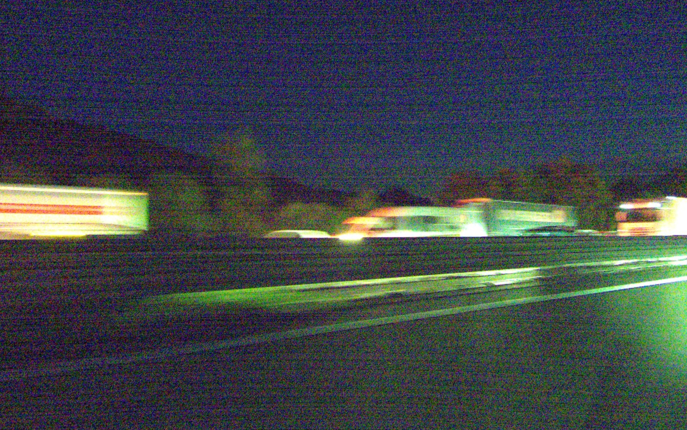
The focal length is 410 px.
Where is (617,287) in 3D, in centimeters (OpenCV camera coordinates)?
(649, 166, 986)

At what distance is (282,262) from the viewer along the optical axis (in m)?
6.85

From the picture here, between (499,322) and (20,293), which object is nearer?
(20,293)

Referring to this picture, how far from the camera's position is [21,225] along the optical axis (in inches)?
546

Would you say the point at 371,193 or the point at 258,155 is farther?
the point at 371,193

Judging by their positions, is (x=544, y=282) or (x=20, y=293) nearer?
(x=20, y=293)

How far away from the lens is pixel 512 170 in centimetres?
5184

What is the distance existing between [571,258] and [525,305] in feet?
17.9

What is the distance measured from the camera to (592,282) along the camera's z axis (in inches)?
422

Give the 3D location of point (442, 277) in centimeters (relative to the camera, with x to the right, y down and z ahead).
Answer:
(268, 161, 1106)

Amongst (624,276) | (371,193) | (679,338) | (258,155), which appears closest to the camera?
(679,338)

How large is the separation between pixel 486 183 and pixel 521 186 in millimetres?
4815

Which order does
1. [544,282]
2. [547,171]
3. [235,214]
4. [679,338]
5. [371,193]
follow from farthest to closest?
[547,171] > [371,193] > [235,214] > [544,282] > [679,338]

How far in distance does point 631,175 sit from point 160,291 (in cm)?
9355

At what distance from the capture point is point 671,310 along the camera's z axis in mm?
7447

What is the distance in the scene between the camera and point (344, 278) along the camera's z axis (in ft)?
24.6

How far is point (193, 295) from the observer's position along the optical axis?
578 centimetres

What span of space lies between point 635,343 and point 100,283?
279 inches

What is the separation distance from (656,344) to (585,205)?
201ft

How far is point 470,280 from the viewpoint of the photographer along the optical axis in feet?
34.5

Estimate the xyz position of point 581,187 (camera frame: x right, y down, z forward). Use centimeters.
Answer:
(3182, -343, 5569)

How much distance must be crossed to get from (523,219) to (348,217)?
15.6m

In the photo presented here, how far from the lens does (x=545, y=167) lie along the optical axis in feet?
194
